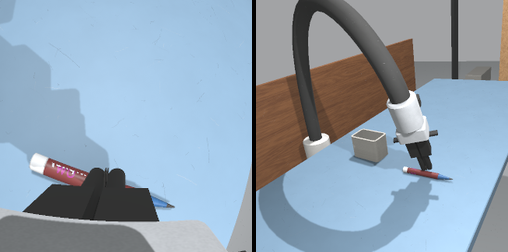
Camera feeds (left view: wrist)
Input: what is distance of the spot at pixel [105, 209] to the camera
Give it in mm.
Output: 76 mm.
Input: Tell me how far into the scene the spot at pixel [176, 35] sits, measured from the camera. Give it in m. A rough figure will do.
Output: 0.23 m.
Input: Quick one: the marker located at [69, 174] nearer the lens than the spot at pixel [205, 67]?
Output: Yes.
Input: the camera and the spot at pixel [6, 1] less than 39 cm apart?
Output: Yes.
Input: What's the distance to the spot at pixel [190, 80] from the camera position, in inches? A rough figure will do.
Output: 9 in.
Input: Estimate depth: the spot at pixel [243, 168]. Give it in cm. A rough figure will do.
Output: 21 cm.
